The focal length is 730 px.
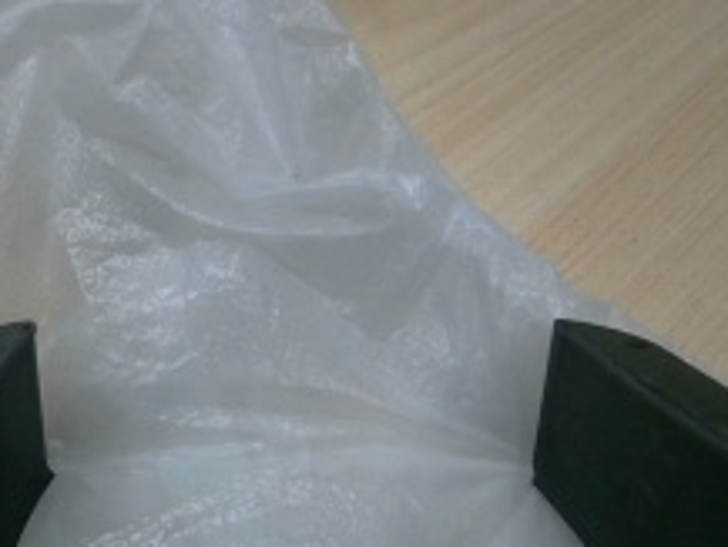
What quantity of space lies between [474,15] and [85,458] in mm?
126

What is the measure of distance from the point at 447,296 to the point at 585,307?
0.021m

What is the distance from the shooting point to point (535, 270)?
0.353 ft

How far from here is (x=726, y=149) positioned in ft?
0.504

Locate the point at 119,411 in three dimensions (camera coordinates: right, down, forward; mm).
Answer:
(-32, 18, 90)

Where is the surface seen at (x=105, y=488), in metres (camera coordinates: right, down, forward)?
(-0.032, 0.027, 0.085)

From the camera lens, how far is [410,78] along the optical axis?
153 mm

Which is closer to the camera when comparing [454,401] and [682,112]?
[454,401]

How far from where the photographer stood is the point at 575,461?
0.089m

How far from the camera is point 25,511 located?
0.260ft

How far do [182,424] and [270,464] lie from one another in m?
0.013

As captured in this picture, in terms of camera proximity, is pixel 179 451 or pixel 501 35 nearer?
pixel 179 451

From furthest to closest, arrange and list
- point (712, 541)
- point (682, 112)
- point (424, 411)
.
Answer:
point (682, 112)
point (424, 411)
point (712, 541)

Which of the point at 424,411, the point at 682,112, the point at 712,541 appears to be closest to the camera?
the point at 712,541

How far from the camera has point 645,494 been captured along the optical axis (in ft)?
0.260

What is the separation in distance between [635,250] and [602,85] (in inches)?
1.60

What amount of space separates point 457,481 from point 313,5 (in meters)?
0.109

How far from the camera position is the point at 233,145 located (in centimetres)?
12.2

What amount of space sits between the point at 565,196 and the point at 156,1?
87mm

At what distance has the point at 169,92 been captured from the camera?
12.9 cm

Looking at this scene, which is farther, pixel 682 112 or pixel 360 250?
pixel 682 112

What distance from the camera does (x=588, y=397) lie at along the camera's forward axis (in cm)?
8.7

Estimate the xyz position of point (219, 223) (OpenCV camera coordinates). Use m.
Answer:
(-0.022, -0.008, 0.109)
